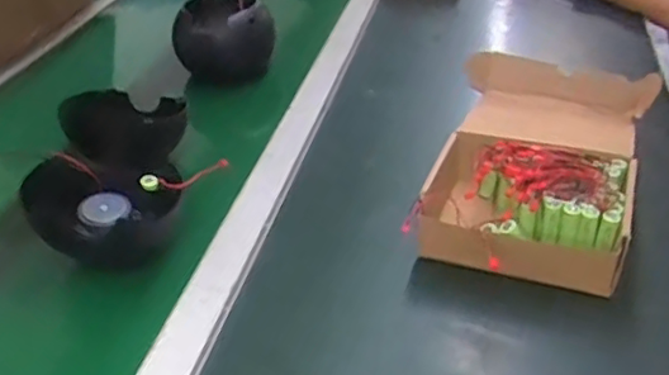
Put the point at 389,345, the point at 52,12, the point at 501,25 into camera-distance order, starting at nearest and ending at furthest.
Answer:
the point at 389,345, the point at 501,25, the point at 52,12

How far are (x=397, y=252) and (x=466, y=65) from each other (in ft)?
0.85

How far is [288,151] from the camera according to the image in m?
0.76

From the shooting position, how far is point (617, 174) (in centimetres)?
62.4

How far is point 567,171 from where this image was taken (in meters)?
0.60

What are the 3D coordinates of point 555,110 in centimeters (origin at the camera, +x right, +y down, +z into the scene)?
(24.0, -8.3, 78.9)

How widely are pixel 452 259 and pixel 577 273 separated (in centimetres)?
10.0

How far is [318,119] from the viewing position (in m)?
0.80

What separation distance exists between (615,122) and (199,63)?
0.51 meters

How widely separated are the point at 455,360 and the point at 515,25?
62.1 cm

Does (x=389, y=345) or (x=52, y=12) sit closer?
(x=389, y=345)

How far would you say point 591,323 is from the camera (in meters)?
0.56

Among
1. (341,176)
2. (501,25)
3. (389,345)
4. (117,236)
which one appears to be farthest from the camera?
(501,25)

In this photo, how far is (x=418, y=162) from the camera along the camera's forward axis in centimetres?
82.9

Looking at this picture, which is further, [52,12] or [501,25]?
[52,12]

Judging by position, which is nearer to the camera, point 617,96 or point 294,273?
point 294,273

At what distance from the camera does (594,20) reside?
101.2 cm

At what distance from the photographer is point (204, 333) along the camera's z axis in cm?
56.5

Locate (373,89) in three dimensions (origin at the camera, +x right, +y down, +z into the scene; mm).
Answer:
(48, -123, 906)

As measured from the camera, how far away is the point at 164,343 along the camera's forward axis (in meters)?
0.55

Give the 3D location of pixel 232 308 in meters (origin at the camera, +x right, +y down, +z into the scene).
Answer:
(-0.084, 0.099, 0.597)

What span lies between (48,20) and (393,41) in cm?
53.9

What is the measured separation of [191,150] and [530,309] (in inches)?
22.35
